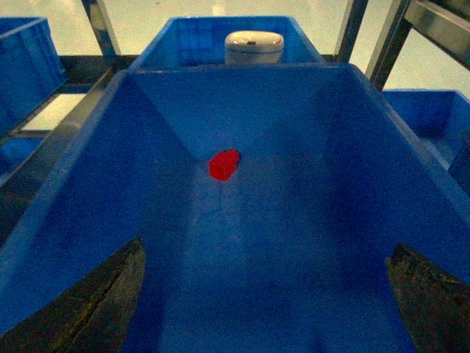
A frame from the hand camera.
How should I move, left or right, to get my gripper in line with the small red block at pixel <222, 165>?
left
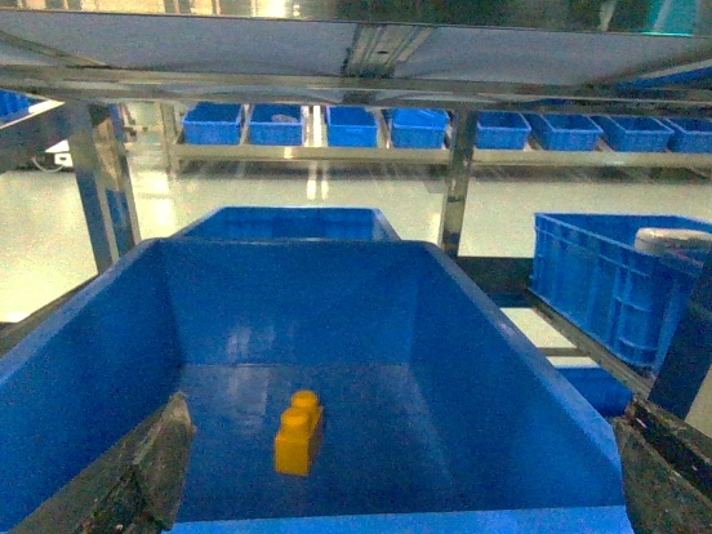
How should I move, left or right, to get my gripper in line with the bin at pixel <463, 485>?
right
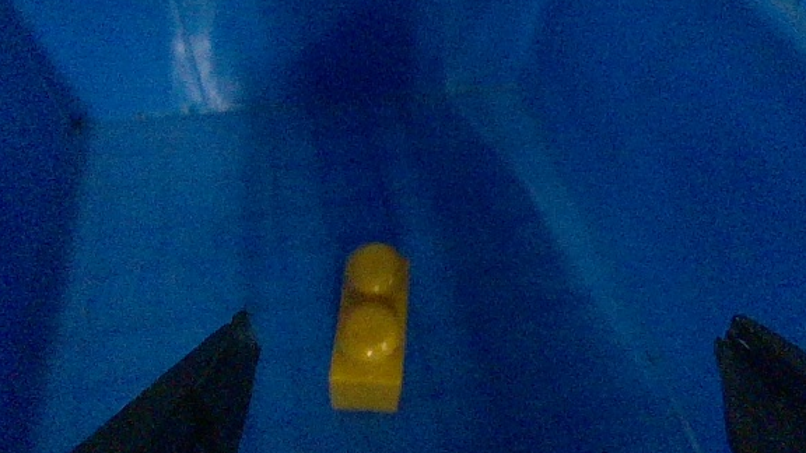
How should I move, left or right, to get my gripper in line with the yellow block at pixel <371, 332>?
left
